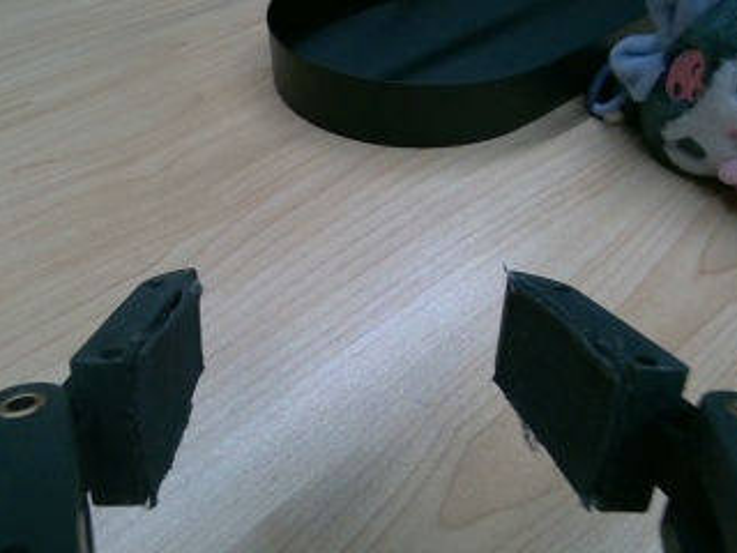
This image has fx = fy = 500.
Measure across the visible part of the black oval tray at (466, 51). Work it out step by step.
Actual size ~ 15.1 cm
Edge pixels: (275, 73), (593, 73)
Apparent size = 593 - 275 = 318 px
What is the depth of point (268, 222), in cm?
19.9
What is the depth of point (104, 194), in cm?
21.6
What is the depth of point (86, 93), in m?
0.274
